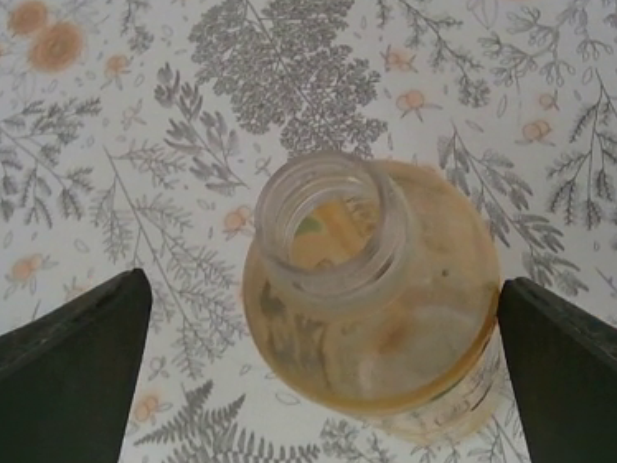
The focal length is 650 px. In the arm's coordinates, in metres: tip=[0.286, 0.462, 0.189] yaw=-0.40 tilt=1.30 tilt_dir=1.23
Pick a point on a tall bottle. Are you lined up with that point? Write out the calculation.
Tall bottle: at (372, 279)
Spot straight below the gripper: (322, 290)
Gap right in the image ≈ 0.015 m
Gap up in the image ≈ -0.005 m
Image right, in the arm's axes = (cos(yaw), sin(yaw)) = (cos(-0.40), sin(-0.40)) = (0.921, -0.389)
Image up, in the arm's axes = (-sin(yaw), cos(yaw)) = (0.389, 0.921)
Move = gap right × image right + gap up × image up = 0.015 × (0.921, -0.389) + (-0.005) × (0.389, 0.921) = (0.012, -0.010) m
Goal = tip + move = (0.286, 0.462) + (0.012, -0.010) = (0.298, 0.452) m
Distance to move = √(0.012² + (-0.010)²) = 0.016 m
Lined up (within 0.02 m)? 0.016 < 0.02, so yes
